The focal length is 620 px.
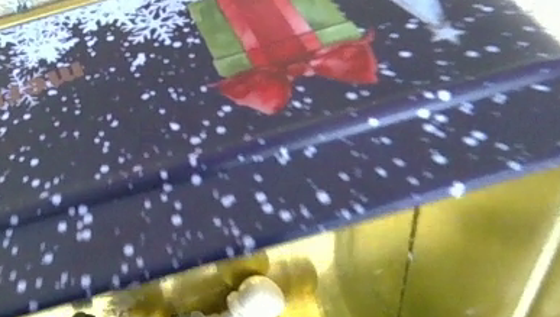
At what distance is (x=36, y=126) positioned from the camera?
0.246ft

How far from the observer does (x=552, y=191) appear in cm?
9.8

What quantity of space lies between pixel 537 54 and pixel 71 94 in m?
0.06

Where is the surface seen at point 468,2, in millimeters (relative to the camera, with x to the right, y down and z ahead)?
(23, -20, 86)

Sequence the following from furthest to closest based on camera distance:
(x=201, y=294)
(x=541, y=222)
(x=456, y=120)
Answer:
(x=201, y=294) > (x=541, y=222) > (x=456, y=120)

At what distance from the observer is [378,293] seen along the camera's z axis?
18.1cm

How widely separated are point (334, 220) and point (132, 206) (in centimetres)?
2.1

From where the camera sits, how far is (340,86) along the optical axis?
76mm

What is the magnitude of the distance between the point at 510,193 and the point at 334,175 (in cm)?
5.3

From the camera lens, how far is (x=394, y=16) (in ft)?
0.28

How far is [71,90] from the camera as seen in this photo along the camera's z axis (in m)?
0.08

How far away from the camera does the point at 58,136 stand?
0.07 m

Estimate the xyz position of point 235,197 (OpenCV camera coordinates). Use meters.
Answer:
(-0.005, 0.004, 0.066)

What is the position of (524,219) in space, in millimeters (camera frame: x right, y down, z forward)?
(38, 10, 107)

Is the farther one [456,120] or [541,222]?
[541,222]

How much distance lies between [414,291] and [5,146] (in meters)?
0.12

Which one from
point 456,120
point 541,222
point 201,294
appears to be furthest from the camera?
point 201,294

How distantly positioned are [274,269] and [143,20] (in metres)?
0.09

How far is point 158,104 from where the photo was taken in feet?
0.25

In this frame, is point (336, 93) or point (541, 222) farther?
point (541, 222)

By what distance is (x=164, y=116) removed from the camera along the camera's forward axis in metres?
0.07
